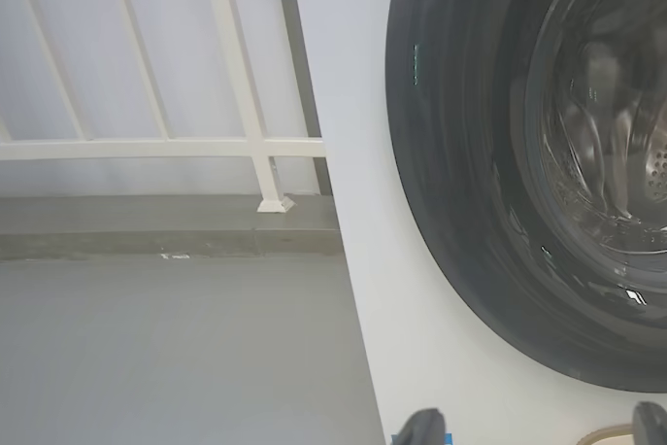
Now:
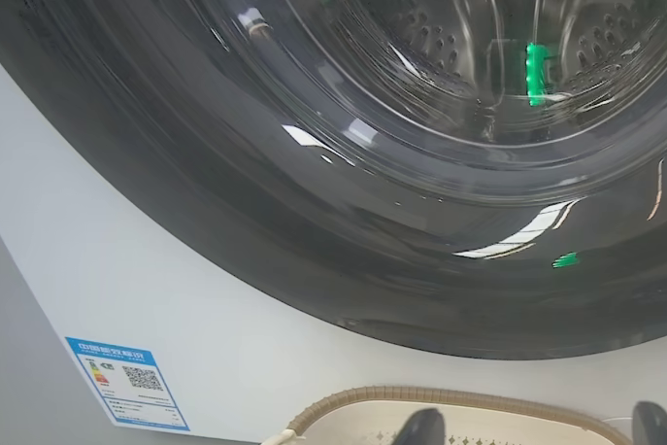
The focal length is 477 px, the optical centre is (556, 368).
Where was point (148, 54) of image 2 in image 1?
[519, 251]
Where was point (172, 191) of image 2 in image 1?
[525, 324]
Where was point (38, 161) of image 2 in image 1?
[418, 320]
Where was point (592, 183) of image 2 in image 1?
out of view
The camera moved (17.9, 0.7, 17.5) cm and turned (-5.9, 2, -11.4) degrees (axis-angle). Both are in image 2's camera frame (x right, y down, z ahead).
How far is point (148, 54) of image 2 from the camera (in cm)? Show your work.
In image 1: (519, 251)
Lens distortion: too large to triangulate
Depth by eye ≈ 21.9 cm
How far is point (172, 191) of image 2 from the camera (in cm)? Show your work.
In image 1: (525, 324)
Lens distortion: too large to triangulate
Depth by eye ≈ 25.0 cm
